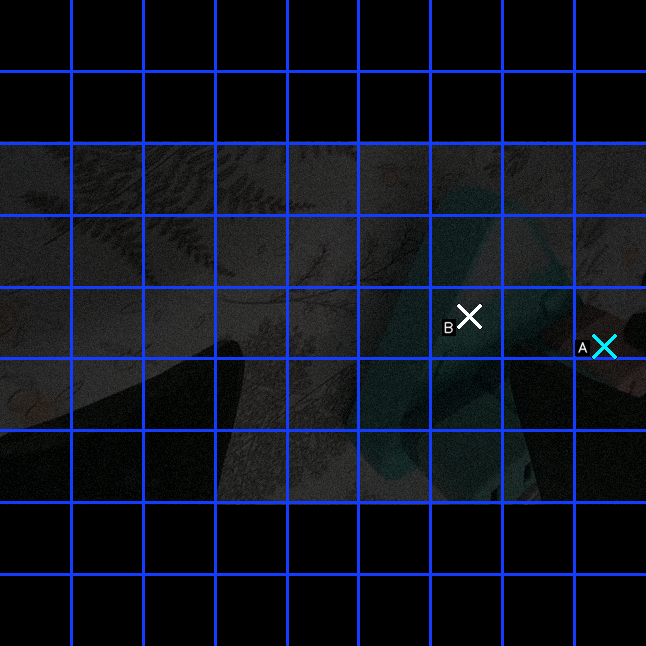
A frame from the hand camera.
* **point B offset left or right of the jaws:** right: 0.040 m
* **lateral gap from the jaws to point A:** right: 0.107 m
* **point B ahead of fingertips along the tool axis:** 0.035 m
